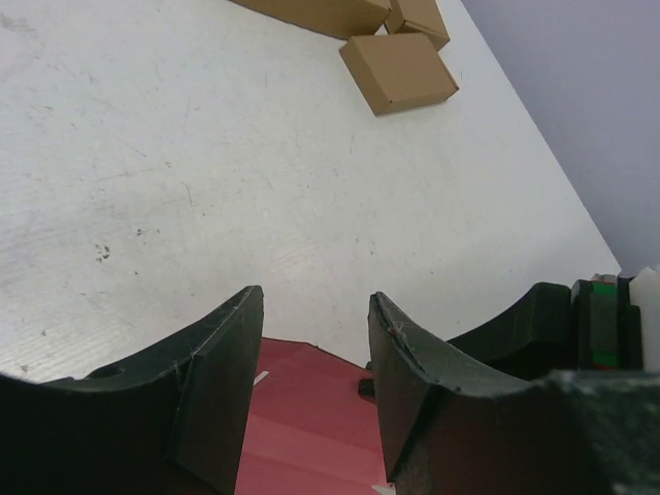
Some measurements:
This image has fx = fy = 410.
Prompt: Please say distance from gripper finger tip until the paper box @ 342,20.
Response: 0.381 m

